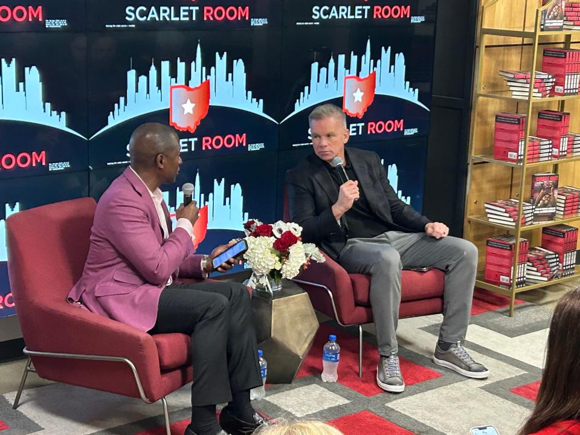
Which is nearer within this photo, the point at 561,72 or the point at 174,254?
the point at 174,254

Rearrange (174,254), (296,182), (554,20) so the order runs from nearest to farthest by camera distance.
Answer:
(174,254)
(296,182)
(554,20)

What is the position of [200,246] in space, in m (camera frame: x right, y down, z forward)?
(-0.53, 0.17, 5.18)

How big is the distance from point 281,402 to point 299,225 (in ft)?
3.10

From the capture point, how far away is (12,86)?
169 inches

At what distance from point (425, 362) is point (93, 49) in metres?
2.45

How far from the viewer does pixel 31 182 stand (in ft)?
14.6

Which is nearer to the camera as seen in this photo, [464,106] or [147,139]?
[147,139]

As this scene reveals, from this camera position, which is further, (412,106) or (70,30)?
(412,106)

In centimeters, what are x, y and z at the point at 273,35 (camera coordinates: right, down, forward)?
(-9, -108, 518)

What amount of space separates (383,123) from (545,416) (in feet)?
13.5

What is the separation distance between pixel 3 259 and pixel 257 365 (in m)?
1.51

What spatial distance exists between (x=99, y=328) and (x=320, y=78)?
2.45m

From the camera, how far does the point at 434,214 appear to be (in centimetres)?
628

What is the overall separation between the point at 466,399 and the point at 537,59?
2733 millimetres

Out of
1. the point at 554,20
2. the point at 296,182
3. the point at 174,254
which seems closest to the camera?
the point at 174,254

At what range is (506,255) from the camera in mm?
5812

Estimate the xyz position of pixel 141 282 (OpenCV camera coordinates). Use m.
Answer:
(-0.66, 0.29, 3.87)

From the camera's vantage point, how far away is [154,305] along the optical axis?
3.76 metres

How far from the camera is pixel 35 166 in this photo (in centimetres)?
443

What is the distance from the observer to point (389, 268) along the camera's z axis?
14.8ft

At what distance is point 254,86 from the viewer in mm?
5160

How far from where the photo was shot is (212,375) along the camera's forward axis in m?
3.70
